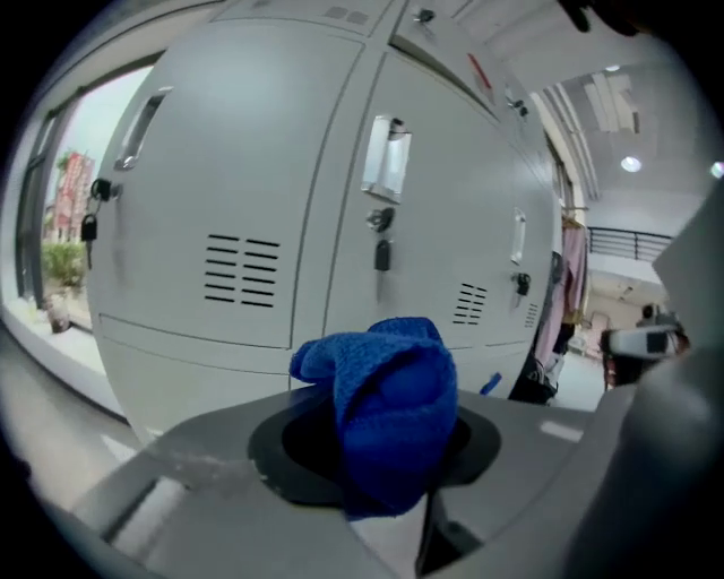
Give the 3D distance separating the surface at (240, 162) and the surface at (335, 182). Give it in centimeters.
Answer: around 9 centimeters
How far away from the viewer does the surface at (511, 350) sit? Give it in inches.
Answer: around 13 inches
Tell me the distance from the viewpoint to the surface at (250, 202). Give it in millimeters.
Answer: around 121 millimeters
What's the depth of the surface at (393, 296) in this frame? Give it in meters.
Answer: around 0.19 meters
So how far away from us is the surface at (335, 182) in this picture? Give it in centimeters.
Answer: around 14 centimeters
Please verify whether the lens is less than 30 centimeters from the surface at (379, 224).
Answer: yes
